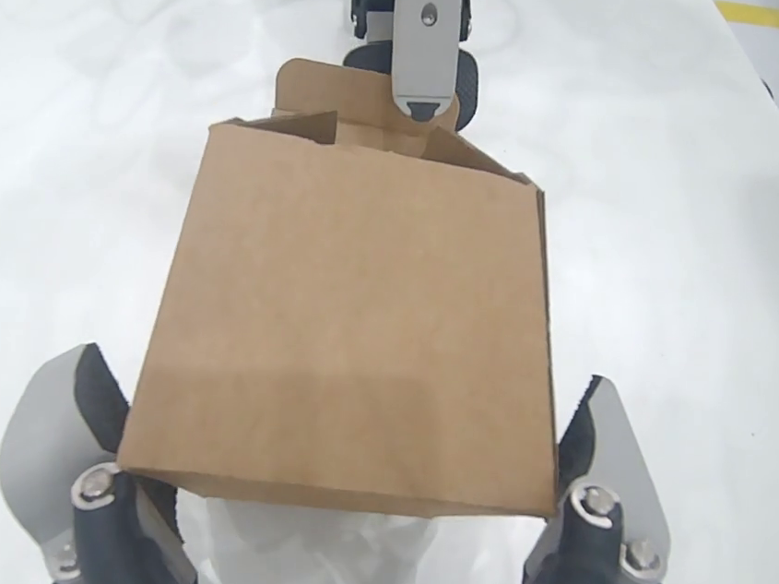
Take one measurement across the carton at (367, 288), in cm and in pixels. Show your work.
Physical span: about 8.3 cm
Opposite edges: (170, 270), (548, 305)
Apparent span = sqrt((548 - 170)^2 + (305 - 270)^2) = 380 px
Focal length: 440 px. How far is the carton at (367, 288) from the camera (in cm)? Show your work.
Distance from the camera = focal length * physical span / apparent span = 440 * 8.3 / 380 = 9.6 cm
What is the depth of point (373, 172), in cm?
10.5
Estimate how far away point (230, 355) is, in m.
0.087
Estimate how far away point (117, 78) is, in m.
0.209
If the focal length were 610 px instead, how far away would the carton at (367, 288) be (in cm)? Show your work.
Distance from the camera = focal length * physical span / apparent span = 610 * 8.3 / 380 = 13.3 cm
